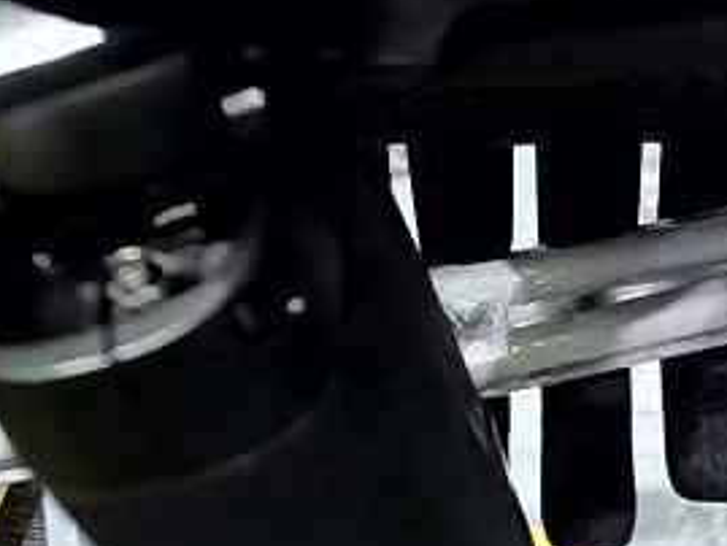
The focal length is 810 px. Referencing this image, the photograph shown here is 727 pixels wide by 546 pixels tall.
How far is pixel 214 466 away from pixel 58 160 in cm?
2.3

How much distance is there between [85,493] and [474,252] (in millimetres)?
66

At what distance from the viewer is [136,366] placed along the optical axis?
0.06 meters

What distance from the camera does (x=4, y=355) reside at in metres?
0.06

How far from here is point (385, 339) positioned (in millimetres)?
64

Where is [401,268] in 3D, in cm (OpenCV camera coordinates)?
(0.3, 0.0, 6.6)

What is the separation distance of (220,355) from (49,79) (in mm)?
20

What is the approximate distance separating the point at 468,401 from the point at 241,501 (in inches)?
0.86

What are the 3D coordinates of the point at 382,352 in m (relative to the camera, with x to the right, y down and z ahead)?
(0.001, 0.006, 0.064)

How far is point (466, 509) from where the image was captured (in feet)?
0.23

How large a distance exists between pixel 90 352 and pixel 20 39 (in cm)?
2.0

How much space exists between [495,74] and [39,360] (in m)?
0.04

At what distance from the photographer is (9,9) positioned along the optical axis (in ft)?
0.19

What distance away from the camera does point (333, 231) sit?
6.1cm

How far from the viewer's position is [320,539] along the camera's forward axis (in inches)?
2.60

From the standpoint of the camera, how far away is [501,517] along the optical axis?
0.250 ft

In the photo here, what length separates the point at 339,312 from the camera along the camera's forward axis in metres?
0.06

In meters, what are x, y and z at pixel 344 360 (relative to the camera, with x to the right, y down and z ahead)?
(-0.001, 0.007, 0.061)
